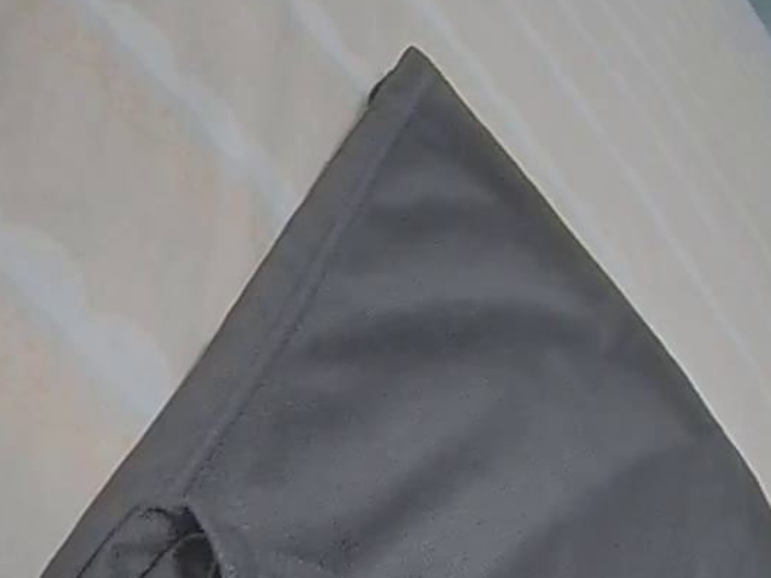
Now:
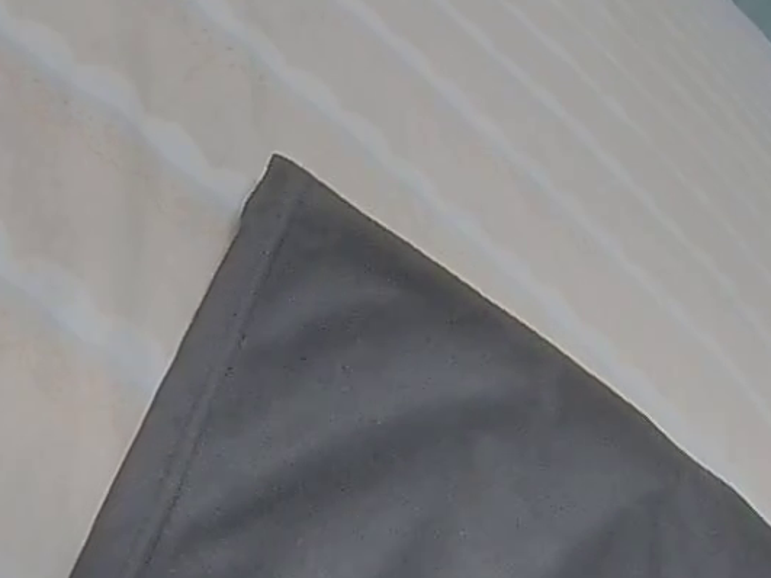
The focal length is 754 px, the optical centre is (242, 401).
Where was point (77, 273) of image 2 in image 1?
[229, 101]
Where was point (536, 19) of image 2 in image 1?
[619, 16]
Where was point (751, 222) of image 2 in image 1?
out of view
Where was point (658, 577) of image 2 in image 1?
[683, 520]
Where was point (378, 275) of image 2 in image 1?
[482, 179]
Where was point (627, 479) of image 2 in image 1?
[666, 425]
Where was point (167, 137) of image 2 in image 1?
[311, 13]
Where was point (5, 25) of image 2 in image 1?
out of view
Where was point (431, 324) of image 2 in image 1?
[522, 235]
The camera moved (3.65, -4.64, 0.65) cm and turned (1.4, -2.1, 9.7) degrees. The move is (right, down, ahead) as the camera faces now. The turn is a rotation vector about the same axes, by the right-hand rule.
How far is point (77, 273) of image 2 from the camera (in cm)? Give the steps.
Match in image 1: (229, 101)
Lens distortion: too large to triangulate
Depth ~ 21.2 cm
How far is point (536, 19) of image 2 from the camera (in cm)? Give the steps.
Match in image 1: (619, 16)
Lens distortion: too large to triangulate
Depth ~ 45.9 cm
